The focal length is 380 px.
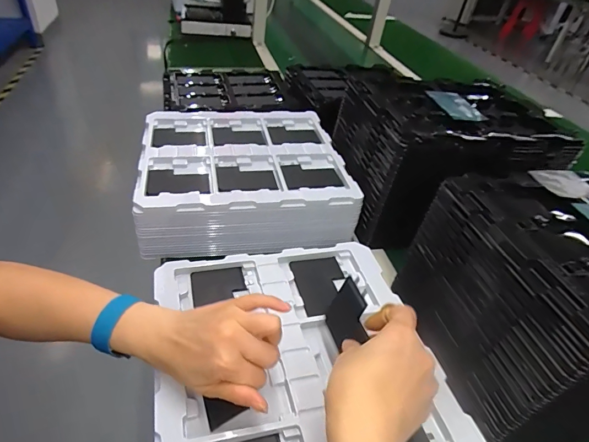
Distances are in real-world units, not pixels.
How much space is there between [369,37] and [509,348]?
4.327 ft

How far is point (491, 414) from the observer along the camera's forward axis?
1.230 feet

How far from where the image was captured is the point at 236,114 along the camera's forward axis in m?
0.706

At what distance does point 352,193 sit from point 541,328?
0.285 meters

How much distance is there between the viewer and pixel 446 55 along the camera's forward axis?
1826 millimetres

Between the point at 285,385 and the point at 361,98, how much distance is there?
44.3 cm

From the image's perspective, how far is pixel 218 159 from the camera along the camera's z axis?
0.591 m

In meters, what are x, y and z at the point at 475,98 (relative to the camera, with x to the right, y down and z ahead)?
(0.292, -0.200, 0.650)

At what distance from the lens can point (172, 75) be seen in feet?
2.714

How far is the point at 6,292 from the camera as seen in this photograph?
0.332m

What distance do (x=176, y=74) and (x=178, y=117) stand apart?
22.7 cm

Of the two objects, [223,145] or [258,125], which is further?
[258,125]

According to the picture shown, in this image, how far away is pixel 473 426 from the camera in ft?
1.162

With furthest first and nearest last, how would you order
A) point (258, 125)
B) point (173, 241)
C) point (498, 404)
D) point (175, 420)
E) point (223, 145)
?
point (258, 125), point (223, 145), point (173, 241), point (498, 404), point (175, 420)

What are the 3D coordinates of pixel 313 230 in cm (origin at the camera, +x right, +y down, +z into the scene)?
(2.7, 1.3, 56.1)

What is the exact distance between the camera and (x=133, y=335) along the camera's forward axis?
32.5 centimetres

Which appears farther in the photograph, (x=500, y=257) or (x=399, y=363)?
(x=500, y=257)

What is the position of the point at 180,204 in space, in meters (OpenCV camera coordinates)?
(-0.153, -0.022, 0.490)

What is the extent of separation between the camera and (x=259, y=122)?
70.0 cm

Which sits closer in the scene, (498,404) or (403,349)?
(403,349)

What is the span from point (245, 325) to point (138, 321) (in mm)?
97

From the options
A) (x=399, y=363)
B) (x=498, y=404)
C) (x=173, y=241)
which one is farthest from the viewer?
(x=173, y=241)

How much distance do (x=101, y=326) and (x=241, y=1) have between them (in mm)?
1268
